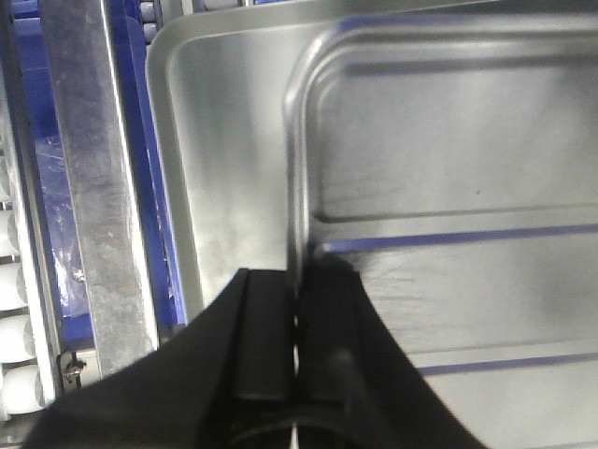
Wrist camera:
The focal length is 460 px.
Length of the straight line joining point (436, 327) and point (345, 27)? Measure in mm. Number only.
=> 105
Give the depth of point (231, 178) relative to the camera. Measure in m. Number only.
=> 0.272
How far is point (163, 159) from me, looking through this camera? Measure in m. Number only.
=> 0.276
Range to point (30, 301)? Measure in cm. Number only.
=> 25.7
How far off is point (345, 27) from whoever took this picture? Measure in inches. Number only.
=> 5.3
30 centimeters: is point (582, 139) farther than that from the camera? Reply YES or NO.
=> NO
